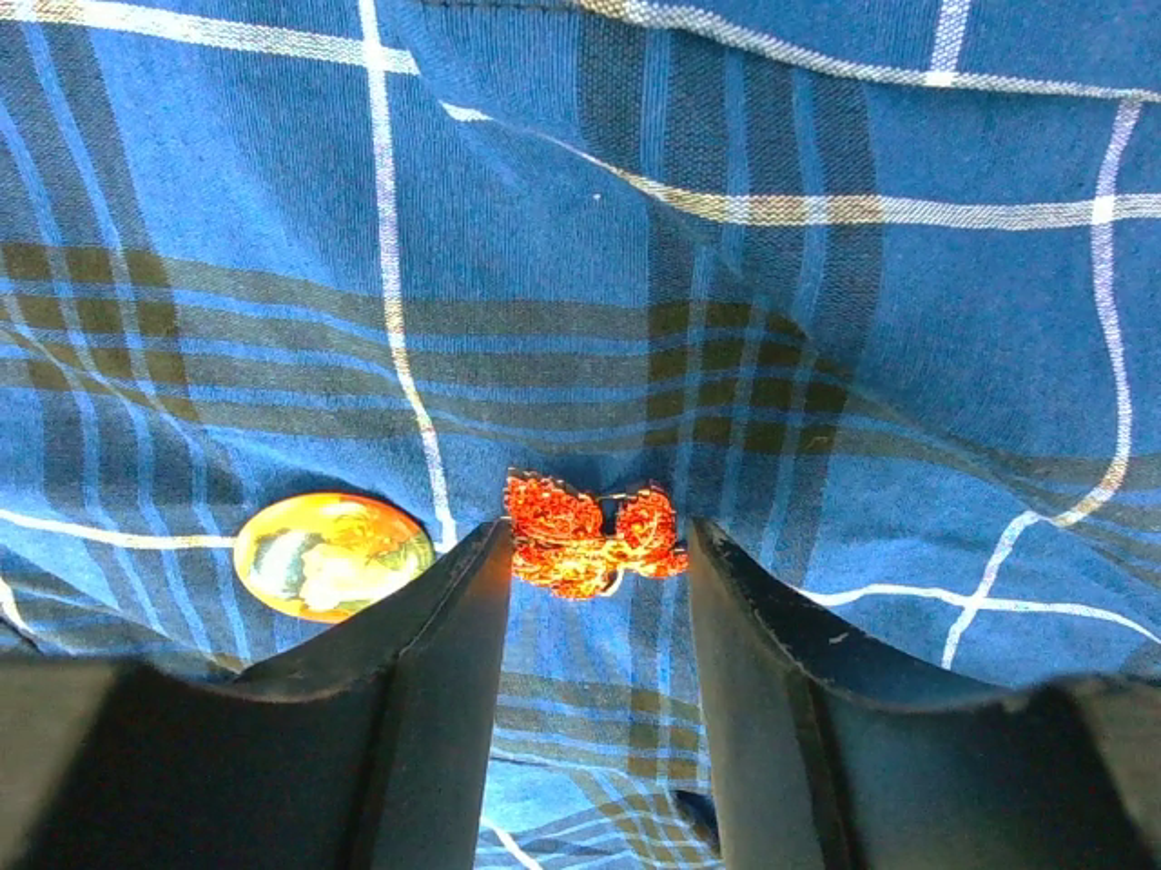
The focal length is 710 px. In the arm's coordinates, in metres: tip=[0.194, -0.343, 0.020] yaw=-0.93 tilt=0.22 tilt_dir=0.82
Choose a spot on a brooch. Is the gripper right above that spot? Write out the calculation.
Brooch: pixel (588, 535)
Going straight down, the gripper lands at: (594, 527)
Offset right in the picture ≈ -0.001 m
Offset up in the picture ≈ 0.000 m
Picture right, in the arm's axes = (cos(yaw), sin(yaw)) = (cos(-0.93), sin(-0.93)) = (0.598, -0.802)
Picture up, in the arm's axes = (-sin(yaw), cos(yaw)) = (0.802, 0.598)
Move = offset right · picture right + offset up · picture up = -0.001 · (0.598, -0.802) + 0.000 · (0.802, 0.598) = (-0.001, 0.001) m
Goal = tip + move = (0.194, -0.343) + (-0.001, 0.001) = (0.193, -0.342) m
Length of the move = √((-0.001)² + 0.001²) = 0.001 m
Lined up (within 0.02 m)? 0.001 < 0.02, so yes
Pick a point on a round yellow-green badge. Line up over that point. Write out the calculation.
Round yellow-green badge: pixel (334, 553)
Going straight down, the gripper lands at: (594, 527)
Offset right in the picture ≈ -0.059 m
Offset up in the picture ≈ -0.010 m
Picture right, in the arm's axes = (cos(yaw), sin(yaw)) = (cos(-0.93), sin(-0.93)) = (0.598, -0.802)
Picture up, in the arm's axes = (-sin(yaw), cos(yaw)) = (0.802, 0.598)
Move = offset right · picture right + offset up · picture up = -0.059 · (0.598, -0.802) + (-0.010) · (0.802, 0.598) = (-0.043, 0.041) m
Goal = tip + move = (0.194, -0.343) + (-0.043, 0.041) = (0.151, -0.302) m
Length of the move = √((-0.043)² + 0.041²) = 0.059 m
Lined up before moving (within 0.02 m)? 0.059 ≥ 0.02, so no
